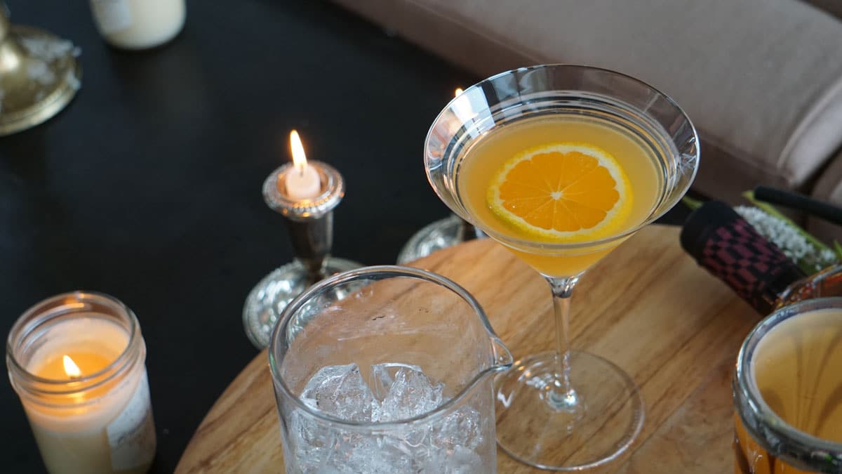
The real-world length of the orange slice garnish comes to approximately 6 cm.
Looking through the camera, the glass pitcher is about 60 cm away.
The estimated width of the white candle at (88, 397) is 8 cm.
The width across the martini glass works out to 11 cm.
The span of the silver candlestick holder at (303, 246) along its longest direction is 12 cm.
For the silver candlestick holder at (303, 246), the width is 7 cm.
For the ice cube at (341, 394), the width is 3 cm.
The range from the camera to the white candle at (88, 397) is 69 cm.
